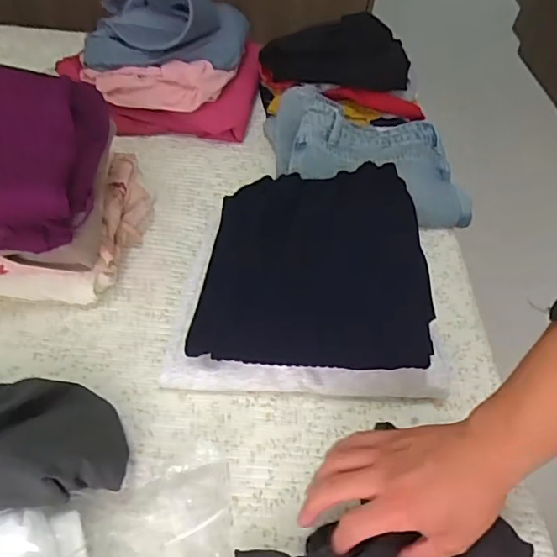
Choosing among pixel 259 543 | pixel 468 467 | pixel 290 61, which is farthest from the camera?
pixel 290 61

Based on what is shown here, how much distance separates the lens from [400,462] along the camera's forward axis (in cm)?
39.0

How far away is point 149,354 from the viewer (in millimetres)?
599

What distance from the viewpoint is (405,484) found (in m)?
0.376

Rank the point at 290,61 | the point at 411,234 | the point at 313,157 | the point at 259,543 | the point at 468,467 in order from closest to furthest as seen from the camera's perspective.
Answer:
1. the point at 468,467
2. the point at 259,543
3. the point at 411,234
4. the point at 313,157
5. the point at 290,61

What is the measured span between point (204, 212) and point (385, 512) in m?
0.519

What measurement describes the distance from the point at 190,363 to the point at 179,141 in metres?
0.457

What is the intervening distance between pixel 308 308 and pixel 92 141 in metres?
0.310

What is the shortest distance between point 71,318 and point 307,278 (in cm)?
28.8

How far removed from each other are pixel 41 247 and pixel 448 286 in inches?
20.00

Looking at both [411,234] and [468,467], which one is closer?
[468,467]

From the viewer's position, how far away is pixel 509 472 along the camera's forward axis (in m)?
0.366

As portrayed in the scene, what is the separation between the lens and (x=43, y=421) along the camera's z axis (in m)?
0.456

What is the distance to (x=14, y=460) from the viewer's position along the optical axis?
41.8 centimetres

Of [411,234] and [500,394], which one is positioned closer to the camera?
[500,394]

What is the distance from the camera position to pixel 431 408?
57.5 centimetres

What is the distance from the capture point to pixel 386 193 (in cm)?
67.9

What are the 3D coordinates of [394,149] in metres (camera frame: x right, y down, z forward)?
(0.177, -0.196, 0.810)

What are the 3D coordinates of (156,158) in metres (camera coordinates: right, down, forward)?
(-0.194, -0.191, 0.844)

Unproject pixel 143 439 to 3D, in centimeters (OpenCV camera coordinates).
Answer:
(-14.0, 16.8, 53.1)

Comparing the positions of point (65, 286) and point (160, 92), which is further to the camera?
point (160, 92)

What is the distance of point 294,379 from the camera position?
0.558 m

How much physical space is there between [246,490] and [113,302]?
0.285 metres
